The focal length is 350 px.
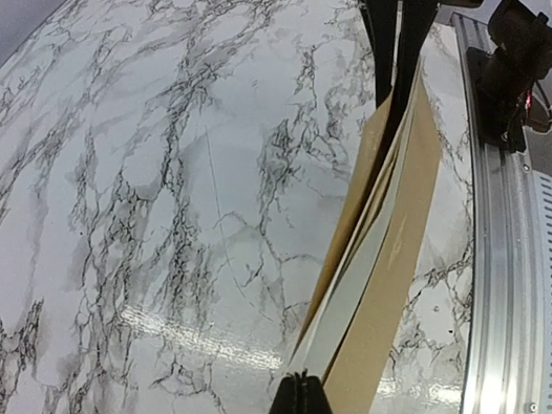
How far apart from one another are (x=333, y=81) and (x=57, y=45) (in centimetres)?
43.3

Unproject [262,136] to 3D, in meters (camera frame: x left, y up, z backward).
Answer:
(0.014, 0.072, -0.362)

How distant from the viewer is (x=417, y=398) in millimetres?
244

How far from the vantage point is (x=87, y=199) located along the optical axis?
1.064ft

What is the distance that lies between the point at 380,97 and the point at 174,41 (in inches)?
15.46

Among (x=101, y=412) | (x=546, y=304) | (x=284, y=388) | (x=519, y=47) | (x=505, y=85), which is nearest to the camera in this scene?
(x=284, y=388)

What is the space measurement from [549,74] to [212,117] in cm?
56.2

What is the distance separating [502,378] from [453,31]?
0.506 meters

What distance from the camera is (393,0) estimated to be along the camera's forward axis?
4.94 inches

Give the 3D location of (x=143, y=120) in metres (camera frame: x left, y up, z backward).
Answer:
(0.150, 0.097, -0.372)

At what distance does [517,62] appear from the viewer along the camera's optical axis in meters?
0.319

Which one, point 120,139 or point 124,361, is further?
point 120,139

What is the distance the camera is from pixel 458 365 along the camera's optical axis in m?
0.255

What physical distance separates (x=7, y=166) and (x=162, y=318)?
27.8 cm

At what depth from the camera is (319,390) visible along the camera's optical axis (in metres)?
0.081

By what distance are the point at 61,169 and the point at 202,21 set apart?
288mm

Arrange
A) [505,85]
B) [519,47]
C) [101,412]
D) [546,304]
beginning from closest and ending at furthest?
[101,412], [546,304], [519,47], [505,85]

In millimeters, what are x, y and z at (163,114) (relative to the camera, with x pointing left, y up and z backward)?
(127, 103, -376)

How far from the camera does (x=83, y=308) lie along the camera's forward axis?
0.274 m

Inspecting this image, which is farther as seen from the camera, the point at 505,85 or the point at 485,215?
the point at 505,85

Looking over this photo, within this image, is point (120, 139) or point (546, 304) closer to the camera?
point (546, 304)

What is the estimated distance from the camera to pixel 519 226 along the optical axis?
12.61 inches

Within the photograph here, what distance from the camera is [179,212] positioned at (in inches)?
12.59
